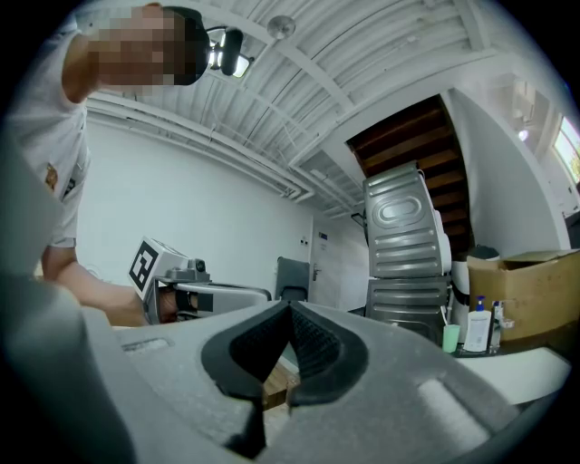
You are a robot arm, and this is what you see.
**depth from camera for pixel (186, 165)
Use feet. Answer in JSON.**
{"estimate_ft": 5.0}

**Need to know the nearer one: pixel (302, 294) or pixel (297, 241). Answer in JSON.**
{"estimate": "pixel (302, 294)"}

**between pixel (364, 173) and pixel (290, 178) which is further from camera
Answer in JSON.**
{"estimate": "pixel (290, 178)"}

**Taking 11 feet as the threshold, is pixel (214, 227) beyond it from the camera? Answer in JSON.**
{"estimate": false}

**From the camera, how far is pixel (227, 120)? Use feet. Answer in JSON.**
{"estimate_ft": 4.8}

